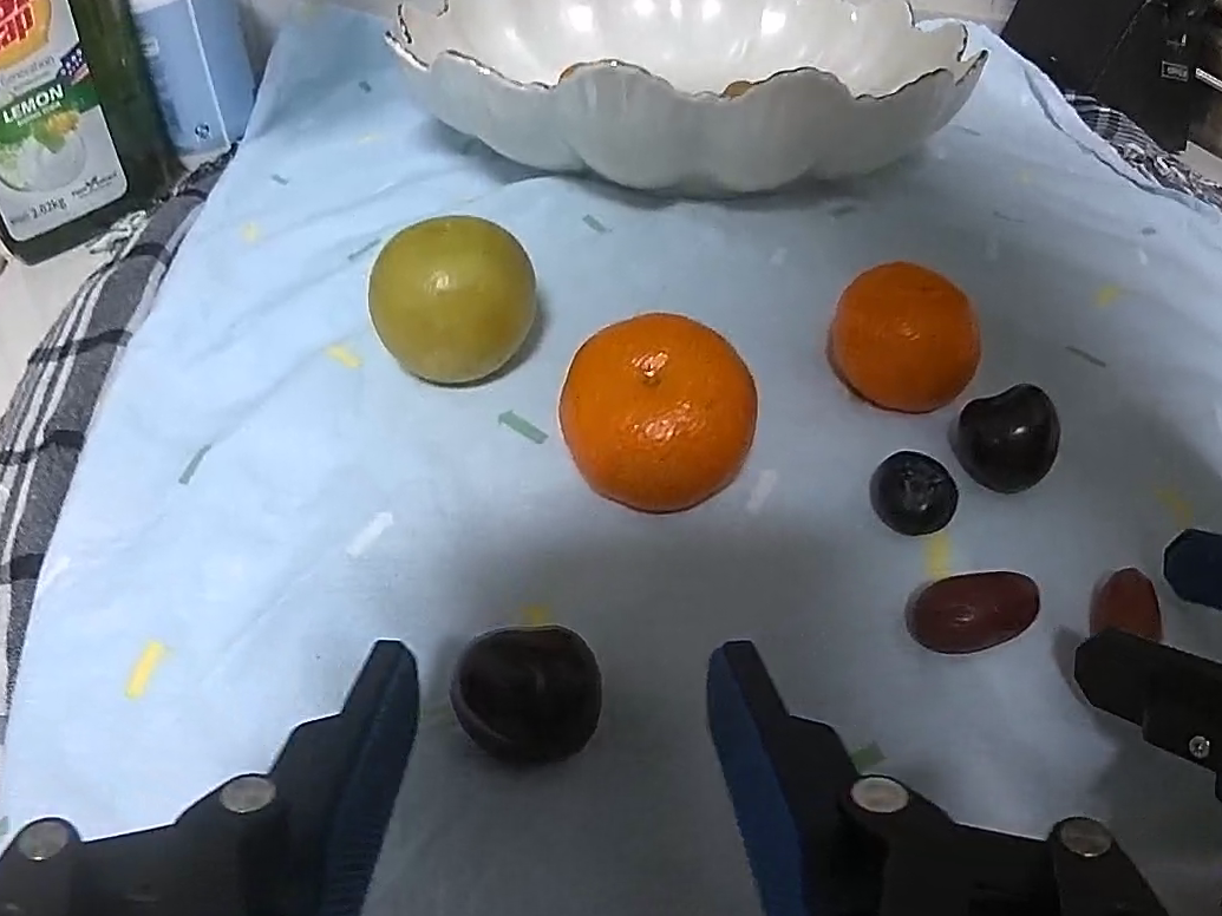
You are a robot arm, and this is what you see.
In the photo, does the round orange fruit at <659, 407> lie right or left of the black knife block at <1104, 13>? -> left
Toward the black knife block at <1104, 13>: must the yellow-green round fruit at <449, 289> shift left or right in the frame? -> right
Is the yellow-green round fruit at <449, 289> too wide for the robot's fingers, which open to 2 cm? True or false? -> true
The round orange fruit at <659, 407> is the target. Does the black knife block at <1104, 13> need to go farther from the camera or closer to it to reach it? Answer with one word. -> closer
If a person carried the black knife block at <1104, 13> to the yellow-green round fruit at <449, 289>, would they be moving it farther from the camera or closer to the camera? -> closer
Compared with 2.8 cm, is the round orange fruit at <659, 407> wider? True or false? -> true
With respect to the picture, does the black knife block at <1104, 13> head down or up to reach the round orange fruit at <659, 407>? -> down
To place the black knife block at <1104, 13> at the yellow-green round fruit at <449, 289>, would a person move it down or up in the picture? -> down
